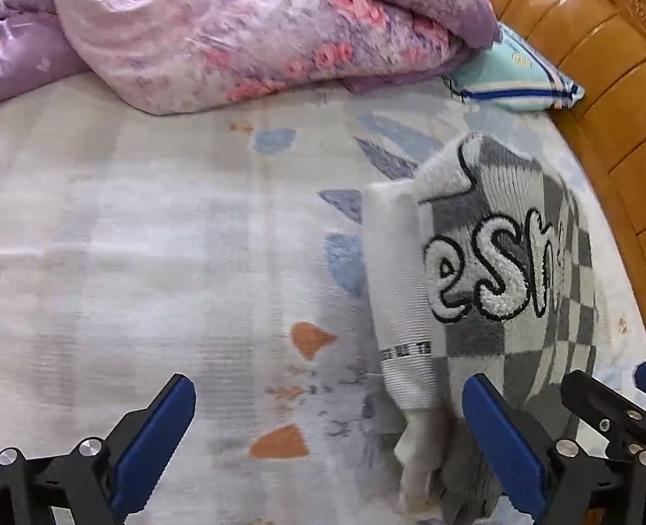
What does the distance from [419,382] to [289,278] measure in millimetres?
202

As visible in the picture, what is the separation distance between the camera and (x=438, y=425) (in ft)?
0.81

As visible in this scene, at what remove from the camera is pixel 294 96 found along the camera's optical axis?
542mm

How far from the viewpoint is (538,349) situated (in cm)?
21.2

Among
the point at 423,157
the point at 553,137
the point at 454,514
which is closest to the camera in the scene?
the point at 454,514

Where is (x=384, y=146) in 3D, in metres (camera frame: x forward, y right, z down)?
(0.530, 0.101, -0.194)

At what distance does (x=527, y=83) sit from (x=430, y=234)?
2.358 ft

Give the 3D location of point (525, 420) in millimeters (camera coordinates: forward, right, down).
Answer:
(78, 60, 45)

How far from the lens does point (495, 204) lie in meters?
0.22

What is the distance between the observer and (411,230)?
29.2 cm

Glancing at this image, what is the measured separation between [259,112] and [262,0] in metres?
0.22

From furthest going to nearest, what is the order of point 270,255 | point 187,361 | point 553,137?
point 553,137 → point 270,255 → point 187,361

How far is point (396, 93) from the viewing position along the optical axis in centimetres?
60.5

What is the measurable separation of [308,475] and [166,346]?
211mm

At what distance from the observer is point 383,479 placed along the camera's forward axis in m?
0.32

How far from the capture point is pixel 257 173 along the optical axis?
1.513 feet

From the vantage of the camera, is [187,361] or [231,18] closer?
[187,361]

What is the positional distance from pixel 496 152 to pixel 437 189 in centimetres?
5.8

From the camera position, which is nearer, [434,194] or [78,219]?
[434,194]

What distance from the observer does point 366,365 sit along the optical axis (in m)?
0.38

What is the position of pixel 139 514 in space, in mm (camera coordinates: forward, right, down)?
(247, -202, 268)

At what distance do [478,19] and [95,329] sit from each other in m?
0.83

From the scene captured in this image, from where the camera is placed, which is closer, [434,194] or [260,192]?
[434,194]
